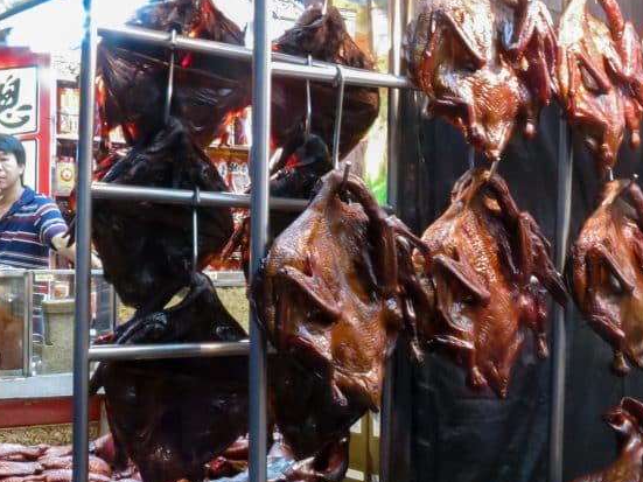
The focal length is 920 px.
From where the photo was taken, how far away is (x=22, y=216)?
4997 mm

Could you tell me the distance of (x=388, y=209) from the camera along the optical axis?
83.0 inches

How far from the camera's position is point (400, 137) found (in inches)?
98.9

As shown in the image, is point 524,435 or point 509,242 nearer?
point 509,242

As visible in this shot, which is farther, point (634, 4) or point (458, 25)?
point (634, 4)

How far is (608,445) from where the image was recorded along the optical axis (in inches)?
110

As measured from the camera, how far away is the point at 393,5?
2.54 metres

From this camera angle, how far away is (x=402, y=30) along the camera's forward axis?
8.28 feet

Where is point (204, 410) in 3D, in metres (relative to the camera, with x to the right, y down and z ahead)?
(-0.27, 0.39, 2.15)

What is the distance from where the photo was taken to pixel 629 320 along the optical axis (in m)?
2.27

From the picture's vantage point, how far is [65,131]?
670cm

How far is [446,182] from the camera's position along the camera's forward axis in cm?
255

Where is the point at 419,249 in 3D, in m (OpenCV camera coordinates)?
(0.21, 0.02, 1.94)

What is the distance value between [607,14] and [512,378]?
3.38 feet

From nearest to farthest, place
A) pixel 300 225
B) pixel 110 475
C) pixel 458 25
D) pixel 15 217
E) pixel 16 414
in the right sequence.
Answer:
pixel 300 225 → pixel 458 25 → pixel 110 475 → pixel 16 414 → pixel 15 217

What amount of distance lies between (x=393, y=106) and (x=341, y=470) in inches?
38.8

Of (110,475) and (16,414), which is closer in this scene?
(110,475)

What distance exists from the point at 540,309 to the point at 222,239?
786 mm

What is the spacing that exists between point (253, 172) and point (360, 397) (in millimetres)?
476

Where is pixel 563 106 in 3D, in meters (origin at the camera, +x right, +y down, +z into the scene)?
(0.60, -0.33, 2.25)

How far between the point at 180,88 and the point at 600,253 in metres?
1.10

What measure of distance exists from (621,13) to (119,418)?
1771 millimetres

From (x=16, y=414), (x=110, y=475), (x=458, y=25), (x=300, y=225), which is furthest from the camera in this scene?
(x=16, y=414)
